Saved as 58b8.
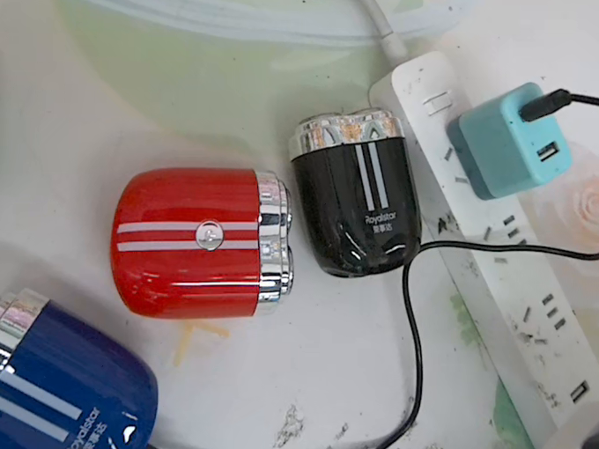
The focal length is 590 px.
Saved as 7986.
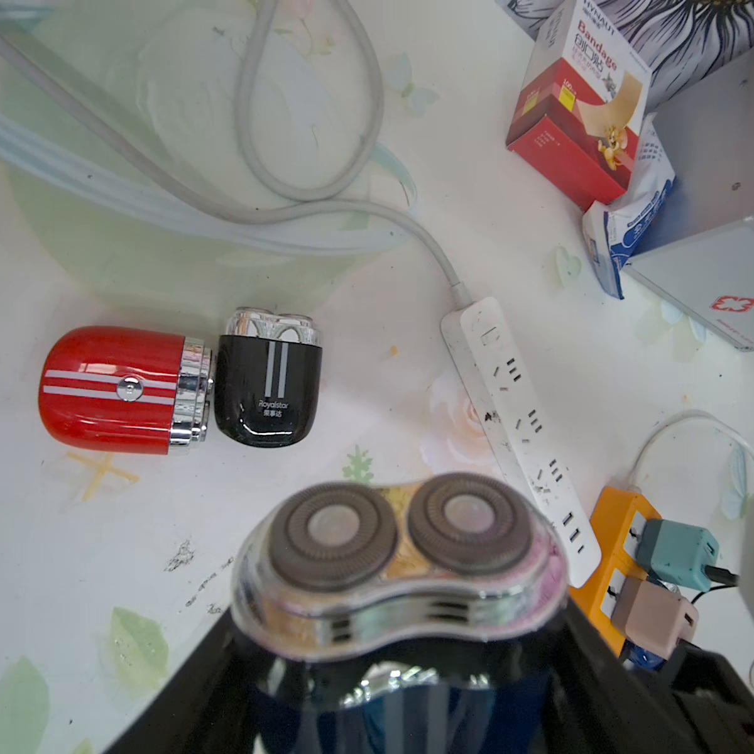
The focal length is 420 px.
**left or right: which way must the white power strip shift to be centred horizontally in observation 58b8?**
left

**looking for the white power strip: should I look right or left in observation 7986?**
right

